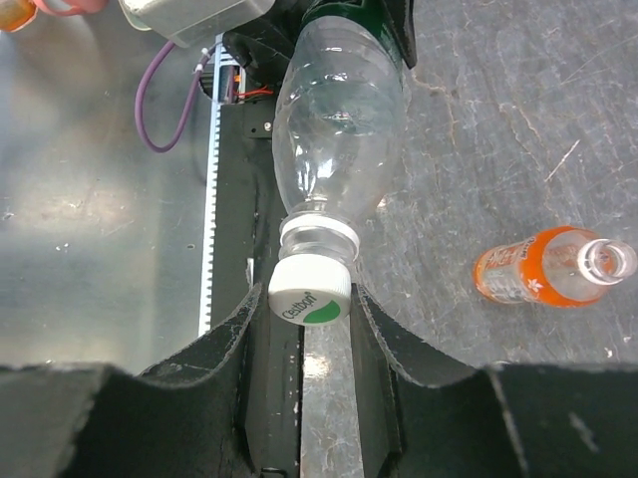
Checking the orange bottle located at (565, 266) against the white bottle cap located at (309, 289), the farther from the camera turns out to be the orange bottle.
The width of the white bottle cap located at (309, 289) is three centimetres.
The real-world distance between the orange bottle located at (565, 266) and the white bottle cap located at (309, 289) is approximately twenty-three centimetres.
